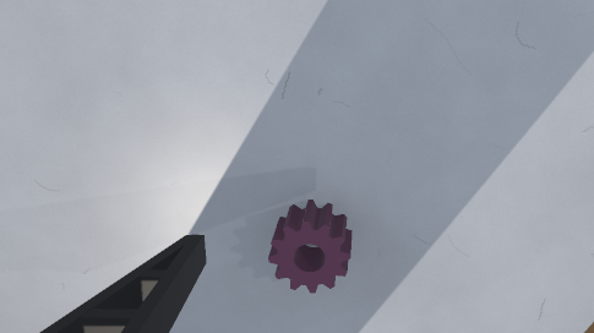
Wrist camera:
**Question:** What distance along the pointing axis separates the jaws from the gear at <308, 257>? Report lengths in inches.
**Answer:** around 3.9 inches

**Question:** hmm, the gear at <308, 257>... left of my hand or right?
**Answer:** left

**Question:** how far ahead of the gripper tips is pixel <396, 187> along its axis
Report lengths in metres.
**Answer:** around 0.108 metres

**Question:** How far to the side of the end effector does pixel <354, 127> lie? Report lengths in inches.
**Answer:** 0.8 inches left

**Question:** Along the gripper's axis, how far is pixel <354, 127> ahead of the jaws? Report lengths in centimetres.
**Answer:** around 10.7 centimetres

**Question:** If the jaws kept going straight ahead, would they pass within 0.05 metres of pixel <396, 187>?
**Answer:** yes

